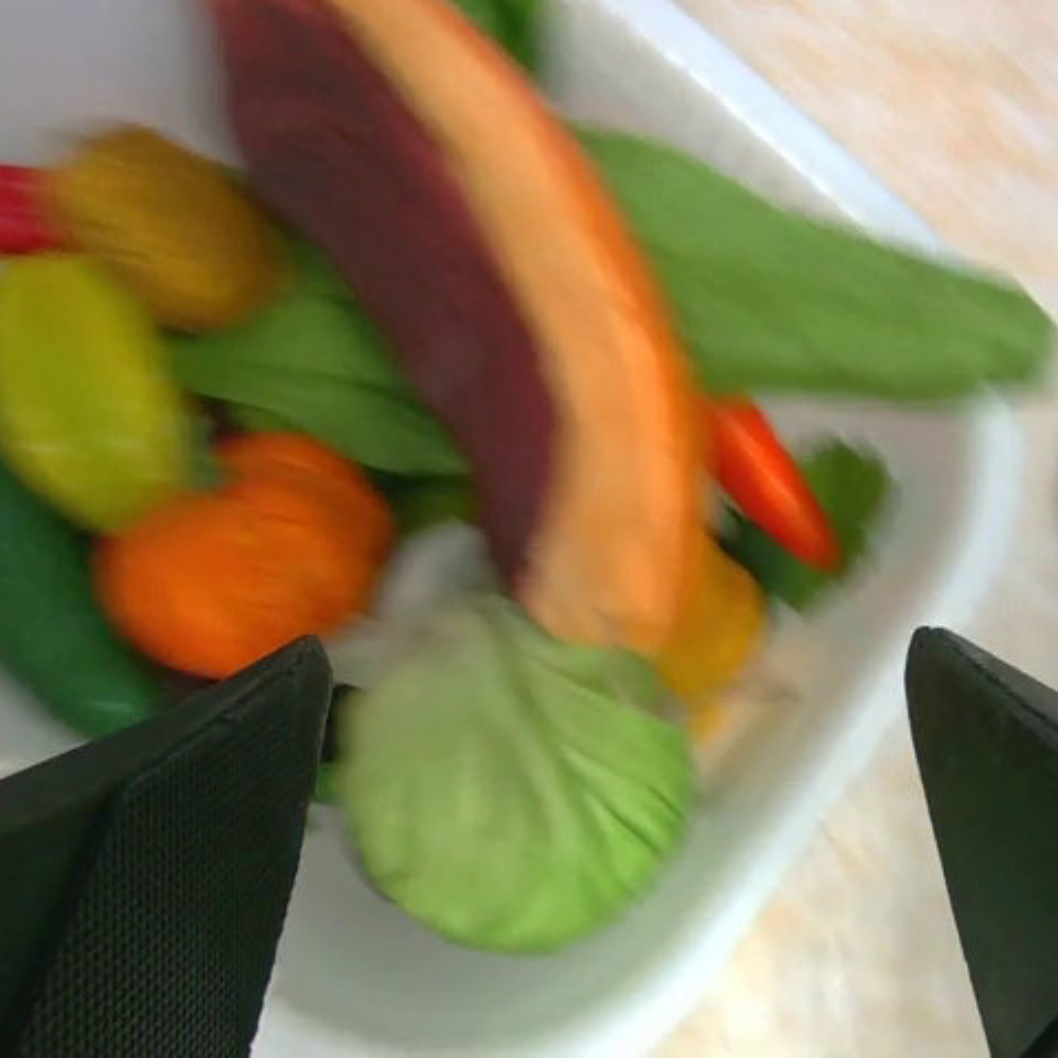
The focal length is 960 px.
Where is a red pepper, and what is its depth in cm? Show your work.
Pixel: (765, 472)
Edges: (738, 507), (798, 470)
Size in pixels = sqrt((798 - 738)^2 + (507 - 470)^2) = 70 px
Real size ≈ 2.2 cm
Distance = focal length * real size / size in pixels = 960 * 2.2 / 70 = 30.2 cm
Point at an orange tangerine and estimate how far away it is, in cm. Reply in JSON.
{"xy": [239, 560], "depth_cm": 25.1}
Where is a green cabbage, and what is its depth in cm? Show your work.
Pixel: (512, 774)
Edges: (395, 658), (634, 902)
Size in pixels = sqrt((634 - 395)^2 + (902 - 658)^2) = 342 px
Real size ≈ 8.8 cm
Distance = focal length * real size / size in pixels = 960 * 8.8 / 342 = 24.7 cm
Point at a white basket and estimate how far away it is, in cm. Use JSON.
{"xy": [865, 684], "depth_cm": 25.8}
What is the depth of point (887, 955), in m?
0.386
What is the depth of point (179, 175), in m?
0.279
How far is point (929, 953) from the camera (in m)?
0.389
